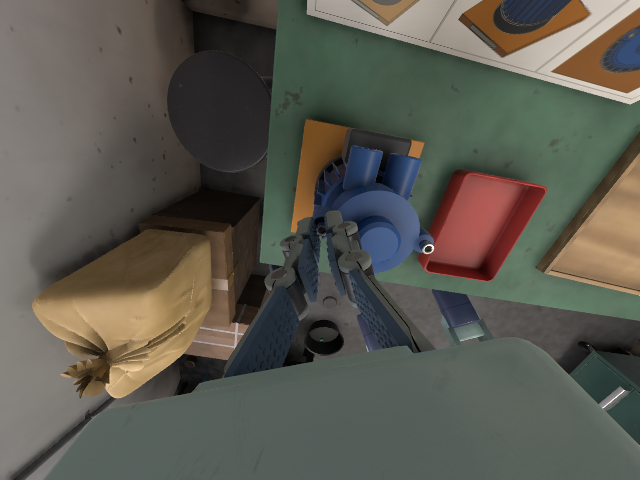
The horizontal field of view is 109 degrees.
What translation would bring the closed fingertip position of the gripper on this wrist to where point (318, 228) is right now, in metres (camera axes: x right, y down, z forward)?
(-0.003, -0.008, 0.012)

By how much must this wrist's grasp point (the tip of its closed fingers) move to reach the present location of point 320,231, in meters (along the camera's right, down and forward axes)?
(-0.001, -0.006, 0.017)

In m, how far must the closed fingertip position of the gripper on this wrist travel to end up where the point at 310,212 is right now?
0.181

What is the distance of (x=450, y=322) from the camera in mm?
670

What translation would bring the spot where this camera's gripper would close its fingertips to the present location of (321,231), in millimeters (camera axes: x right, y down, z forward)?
(0, -6, 17)

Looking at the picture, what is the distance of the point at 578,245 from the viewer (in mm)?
373

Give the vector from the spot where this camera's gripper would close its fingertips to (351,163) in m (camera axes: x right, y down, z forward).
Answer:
(0.024, -0.062, 0.021)

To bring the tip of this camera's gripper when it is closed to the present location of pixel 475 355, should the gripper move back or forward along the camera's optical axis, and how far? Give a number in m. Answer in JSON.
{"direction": "back", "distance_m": 0.131}

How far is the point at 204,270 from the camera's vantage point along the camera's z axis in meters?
0.736

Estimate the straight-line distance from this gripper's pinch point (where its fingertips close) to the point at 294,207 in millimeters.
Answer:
184

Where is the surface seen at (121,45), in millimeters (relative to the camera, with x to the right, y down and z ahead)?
(-519, -509, 601)

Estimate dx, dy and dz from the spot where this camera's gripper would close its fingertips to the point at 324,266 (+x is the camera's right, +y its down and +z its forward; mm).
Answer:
(6, 48, 238)

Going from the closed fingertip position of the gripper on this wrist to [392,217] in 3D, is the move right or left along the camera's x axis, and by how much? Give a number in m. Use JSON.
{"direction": "right", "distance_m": 0.057}

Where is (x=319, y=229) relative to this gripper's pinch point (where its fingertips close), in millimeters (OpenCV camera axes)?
(-2, -7, 16)

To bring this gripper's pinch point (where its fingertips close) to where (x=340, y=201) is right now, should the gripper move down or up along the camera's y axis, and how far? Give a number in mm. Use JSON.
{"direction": "up", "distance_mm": 31}

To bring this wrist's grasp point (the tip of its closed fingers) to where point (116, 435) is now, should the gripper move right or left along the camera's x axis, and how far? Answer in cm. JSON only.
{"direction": "left", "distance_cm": 4.1}

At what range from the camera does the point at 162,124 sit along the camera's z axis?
803 mm
